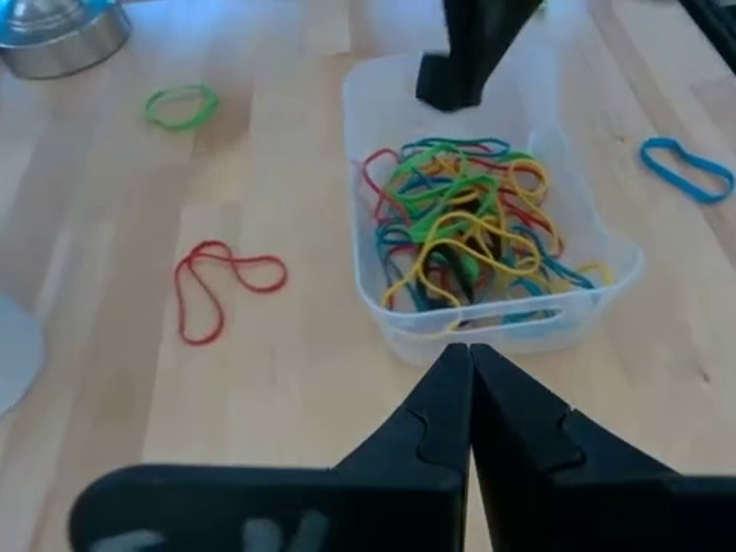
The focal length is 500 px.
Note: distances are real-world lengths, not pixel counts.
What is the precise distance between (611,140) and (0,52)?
0.57 meters

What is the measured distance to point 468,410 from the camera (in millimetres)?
74

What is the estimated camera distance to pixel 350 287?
333mm

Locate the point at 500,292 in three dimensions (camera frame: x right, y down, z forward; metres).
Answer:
(0.084, 0.010, 0.309)

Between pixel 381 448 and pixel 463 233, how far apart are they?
0.856ft

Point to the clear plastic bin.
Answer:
(588, 299)

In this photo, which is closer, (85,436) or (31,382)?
(85,436)

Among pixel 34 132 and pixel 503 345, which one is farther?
pixel 34 132

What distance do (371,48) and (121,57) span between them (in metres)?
0.25

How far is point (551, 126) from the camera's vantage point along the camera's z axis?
15.46 inches

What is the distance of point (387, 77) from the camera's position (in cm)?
44.8

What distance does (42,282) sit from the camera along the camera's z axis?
36.8 cm

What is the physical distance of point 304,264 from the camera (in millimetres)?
348

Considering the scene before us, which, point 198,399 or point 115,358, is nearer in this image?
point 198,399

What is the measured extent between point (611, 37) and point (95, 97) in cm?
48.6

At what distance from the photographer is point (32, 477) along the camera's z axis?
0.29 meters

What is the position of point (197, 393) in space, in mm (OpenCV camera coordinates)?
(-102, 70, 305)

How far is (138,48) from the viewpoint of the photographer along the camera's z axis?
523 millimetres
